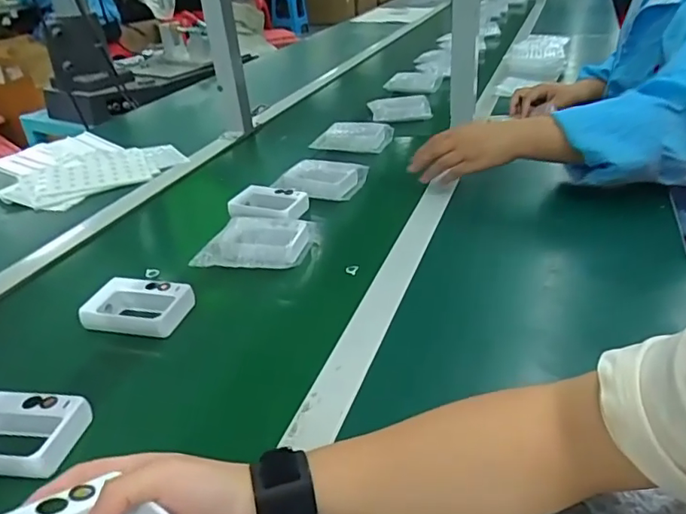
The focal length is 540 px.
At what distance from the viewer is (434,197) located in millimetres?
741

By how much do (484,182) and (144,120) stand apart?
3.232 feet

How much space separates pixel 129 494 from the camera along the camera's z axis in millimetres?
296

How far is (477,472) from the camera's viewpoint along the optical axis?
0.337 meters

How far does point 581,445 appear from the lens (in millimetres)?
329

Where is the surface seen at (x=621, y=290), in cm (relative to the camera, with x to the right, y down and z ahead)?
(32.8, 3.9, 61.1)

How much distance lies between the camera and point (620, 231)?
67.7 centimetres

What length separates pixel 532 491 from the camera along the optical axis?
1.079 feet

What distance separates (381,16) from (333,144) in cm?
134.8

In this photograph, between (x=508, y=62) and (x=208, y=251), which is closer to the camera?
(x=208, y=251)

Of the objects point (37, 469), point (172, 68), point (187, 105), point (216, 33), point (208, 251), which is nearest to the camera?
point (37, 469)

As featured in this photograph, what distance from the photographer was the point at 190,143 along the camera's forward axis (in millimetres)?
1454

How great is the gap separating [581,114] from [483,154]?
13.2 cm

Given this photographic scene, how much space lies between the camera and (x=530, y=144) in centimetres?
72.3

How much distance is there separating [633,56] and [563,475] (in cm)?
82.1

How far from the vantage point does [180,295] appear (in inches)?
22.67

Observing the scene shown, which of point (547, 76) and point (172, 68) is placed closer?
point (547, 76)

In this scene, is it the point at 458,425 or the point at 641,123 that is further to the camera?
the point at 641,123

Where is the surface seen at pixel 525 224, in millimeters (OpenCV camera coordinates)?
(242, -43, 695)

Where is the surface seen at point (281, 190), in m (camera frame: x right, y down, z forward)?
(-0.085, -0.093, 0.764)

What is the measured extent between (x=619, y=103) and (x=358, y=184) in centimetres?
37.0

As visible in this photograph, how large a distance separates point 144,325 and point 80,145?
595mm

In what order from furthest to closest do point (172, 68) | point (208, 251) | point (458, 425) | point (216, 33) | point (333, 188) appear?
point (172, 68), point (216, 33), point (333, 188), point (208, 251), point (458, 425)
